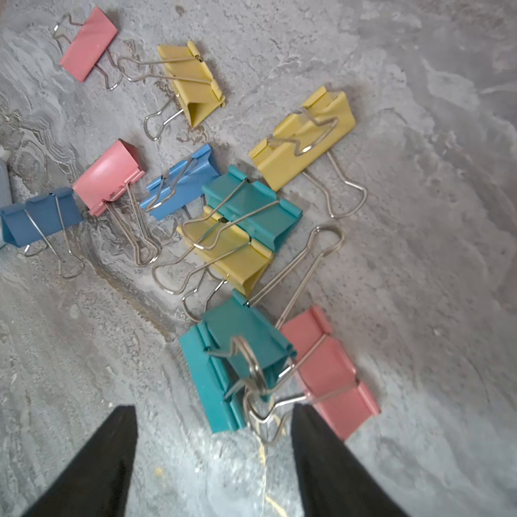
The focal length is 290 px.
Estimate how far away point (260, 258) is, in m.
0.15
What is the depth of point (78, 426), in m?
0.21
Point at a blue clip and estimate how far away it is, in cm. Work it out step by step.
Location: (194, 173)
Edge pixels: (170, 169), (193, 200)
Span in the image = √((193 − 170)² + (200 − 169)²) = 39 px
True span ≈ 2.4 cm
Distance = focal length × true span / span in the image = 290 × 2.4 / 39 = 17.8 cm
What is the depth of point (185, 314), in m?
0.18
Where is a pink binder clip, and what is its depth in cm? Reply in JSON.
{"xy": [96, 35], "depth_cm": 23.2}
